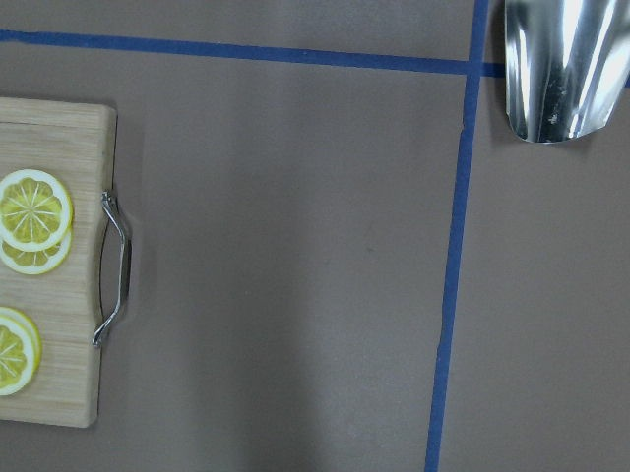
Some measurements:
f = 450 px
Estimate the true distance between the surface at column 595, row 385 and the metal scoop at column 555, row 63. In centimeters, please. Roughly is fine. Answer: I get 23 centimeters.
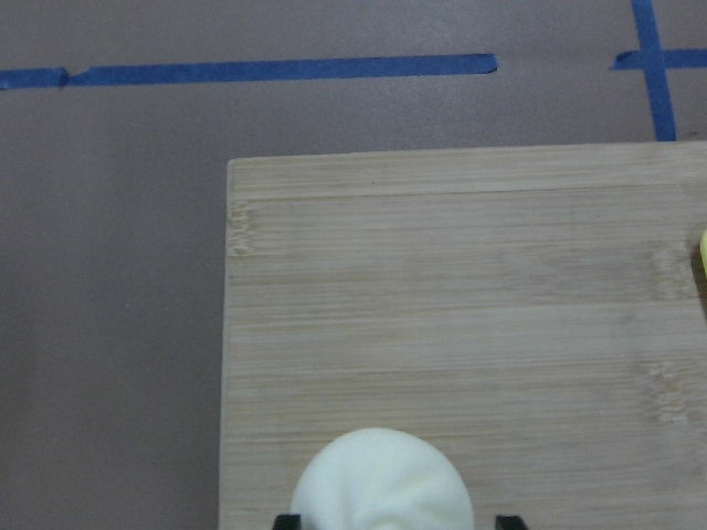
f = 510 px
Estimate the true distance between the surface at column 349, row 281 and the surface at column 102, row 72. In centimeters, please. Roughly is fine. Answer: I get 15 centimeters.
